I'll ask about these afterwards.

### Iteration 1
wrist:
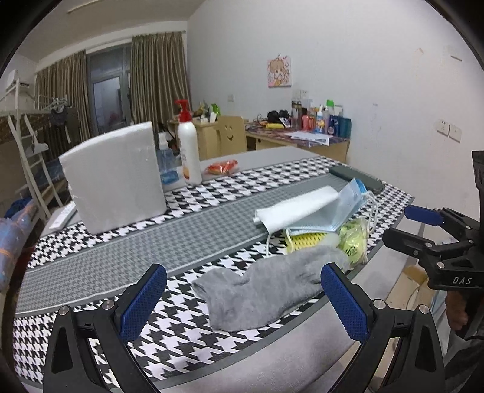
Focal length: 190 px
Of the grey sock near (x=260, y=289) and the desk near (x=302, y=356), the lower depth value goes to the desk.
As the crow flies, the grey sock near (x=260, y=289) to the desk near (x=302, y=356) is 3.2 inches.

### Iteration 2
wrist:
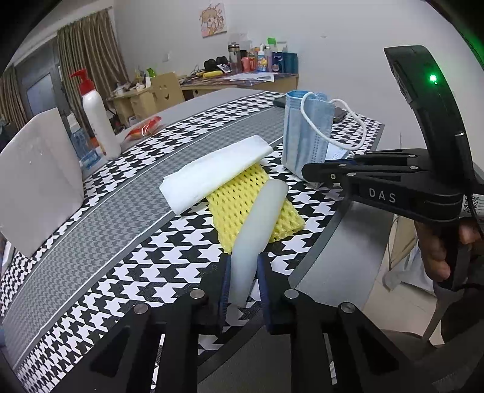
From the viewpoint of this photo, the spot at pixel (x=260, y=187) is 6.9 inches away.
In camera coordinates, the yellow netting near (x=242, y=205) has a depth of 6.3 inches.
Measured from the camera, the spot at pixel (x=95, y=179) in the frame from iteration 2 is 9.8 inches away.
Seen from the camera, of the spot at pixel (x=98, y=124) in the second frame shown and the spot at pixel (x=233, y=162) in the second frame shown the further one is the spot at pixel (x=98, y=124) in the second frame shown.

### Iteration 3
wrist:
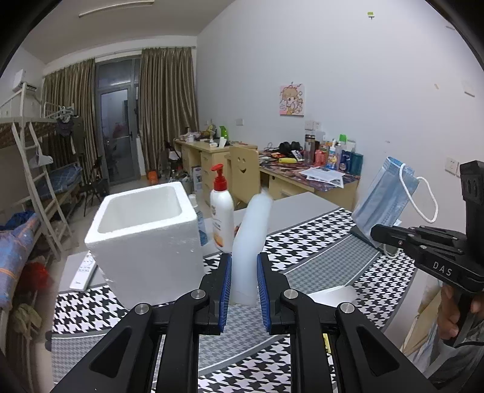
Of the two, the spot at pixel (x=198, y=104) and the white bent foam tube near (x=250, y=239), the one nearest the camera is the white bent foam tube near (x=250, y=239).

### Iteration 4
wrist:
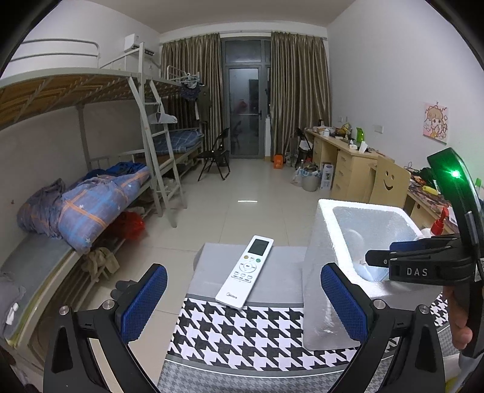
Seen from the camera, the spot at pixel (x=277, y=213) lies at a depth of 78.2 inches.
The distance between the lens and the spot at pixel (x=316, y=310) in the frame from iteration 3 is 2.7 inches.
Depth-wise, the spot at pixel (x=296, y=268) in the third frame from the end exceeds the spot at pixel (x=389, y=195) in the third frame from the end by 1.9 inches.
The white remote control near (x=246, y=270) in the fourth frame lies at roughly 13.3 inches from the camera.
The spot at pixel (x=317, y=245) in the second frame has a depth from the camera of 5.6 inches.
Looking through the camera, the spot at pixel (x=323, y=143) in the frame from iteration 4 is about 88.9 inches away.
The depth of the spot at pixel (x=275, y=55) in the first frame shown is 49.0 inches.
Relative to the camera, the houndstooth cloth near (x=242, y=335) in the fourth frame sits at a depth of 9.5 inches.
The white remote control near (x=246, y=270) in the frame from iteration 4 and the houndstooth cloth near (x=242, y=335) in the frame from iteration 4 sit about 5.0 inches from each other.
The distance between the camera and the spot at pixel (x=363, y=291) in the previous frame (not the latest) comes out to 11.8 inches.
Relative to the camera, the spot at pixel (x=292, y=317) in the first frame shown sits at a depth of 6.2 inches.
